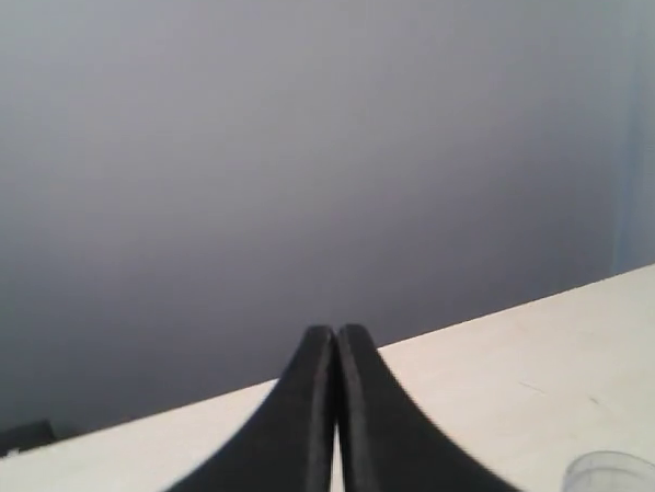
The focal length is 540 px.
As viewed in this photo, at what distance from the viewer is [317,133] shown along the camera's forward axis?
0.84 m

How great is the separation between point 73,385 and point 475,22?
0.87m

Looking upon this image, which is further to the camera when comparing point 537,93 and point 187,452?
point 537,93

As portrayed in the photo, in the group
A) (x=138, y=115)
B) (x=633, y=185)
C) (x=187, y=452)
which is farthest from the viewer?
(x=633, y=185)

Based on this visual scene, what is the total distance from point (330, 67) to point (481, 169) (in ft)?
1.13

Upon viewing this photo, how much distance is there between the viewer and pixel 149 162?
78.0 centimetres

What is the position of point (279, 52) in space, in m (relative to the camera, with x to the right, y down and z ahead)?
(-0.070, -0.283, 0.779)

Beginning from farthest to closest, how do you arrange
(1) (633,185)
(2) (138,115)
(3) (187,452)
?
1. (1) (633,185)
2. (2) (138,115)
3. (3) (187,452)

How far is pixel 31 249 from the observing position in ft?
2.55

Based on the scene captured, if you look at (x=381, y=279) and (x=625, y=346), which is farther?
(x=381, y=279)

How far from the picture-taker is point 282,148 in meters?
0.83

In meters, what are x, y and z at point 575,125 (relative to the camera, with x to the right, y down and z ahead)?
(0.462, -0.225, 1.003)

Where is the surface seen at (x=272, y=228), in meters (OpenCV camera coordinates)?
(-0.091, -0.029, 0.880)

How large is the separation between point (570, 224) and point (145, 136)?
2.696 feet

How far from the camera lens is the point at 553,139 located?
3.279ft

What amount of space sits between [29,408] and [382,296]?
0.61 m

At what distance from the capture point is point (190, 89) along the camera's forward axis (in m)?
0.76

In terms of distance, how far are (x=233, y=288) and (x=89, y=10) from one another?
0.45m

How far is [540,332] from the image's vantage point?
0.68 metres

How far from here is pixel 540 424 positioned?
53.2 cm

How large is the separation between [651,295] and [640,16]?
1.797ft

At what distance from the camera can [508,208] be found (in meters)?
1.02

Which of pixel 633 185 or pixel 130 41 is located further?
pixel 633 185
